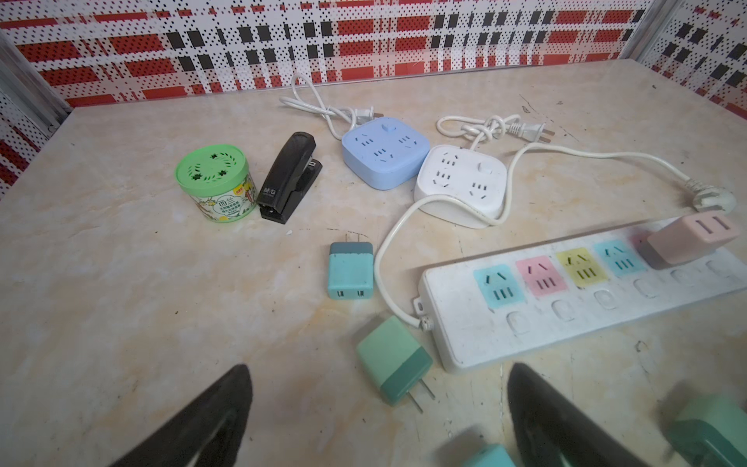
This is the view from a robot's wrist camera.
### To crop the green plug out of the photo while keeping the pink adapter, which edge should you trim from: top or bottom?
bottom

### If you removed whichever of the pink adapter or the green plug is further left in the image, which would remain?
the pink adapter

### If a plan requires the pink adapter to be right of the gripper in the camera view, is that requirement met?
yes

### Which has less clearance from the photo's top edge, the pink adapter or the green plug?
the pink adapter

